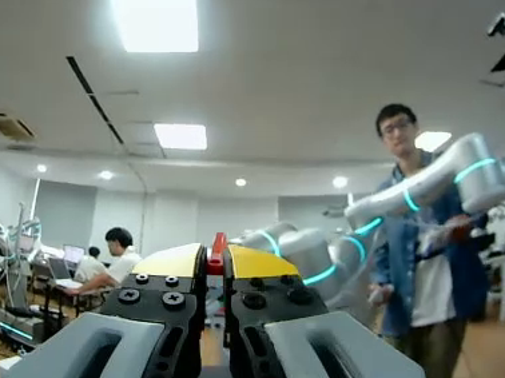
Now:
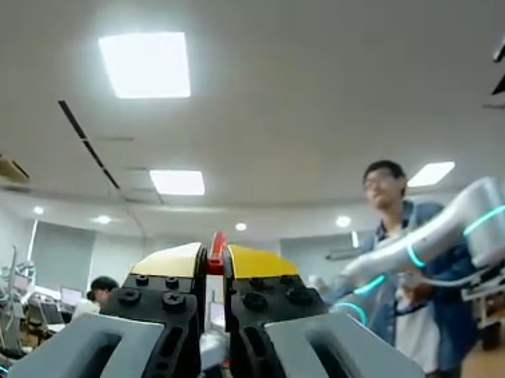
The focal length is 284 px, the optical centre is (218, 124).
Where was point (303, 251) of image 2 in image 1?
[302, 208]
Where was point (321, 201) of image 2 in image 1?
[319, 159]
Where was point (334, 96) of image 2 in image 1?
[337, 57]
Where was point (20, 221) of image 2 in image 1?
[23, 180]
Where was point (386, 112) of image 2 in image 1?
[387, 76]
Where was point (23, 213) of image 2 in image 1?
[26, 172]
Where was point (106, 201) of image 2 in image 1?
[109, 156]
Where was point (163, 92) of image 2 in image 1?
[171, 48]
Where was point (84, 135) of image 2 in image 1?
[91, 90]
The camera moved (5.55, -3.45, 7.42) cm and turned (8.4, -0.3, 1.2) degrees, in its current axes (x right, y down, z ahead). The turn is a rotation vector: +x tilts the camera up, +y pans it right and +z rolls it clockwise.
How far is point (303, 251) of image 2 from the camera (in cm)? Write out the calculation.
Match in image 1: (302, 208)
Lens distortion: too large to triangulate
Depth by eye ≈ 473.8 cm
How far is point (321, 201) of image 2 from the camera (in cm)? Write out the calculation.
Match in image 1: (319, 159)
Lens distortion: too large to triangulate
Depth by eye ≈ 389.3 cm
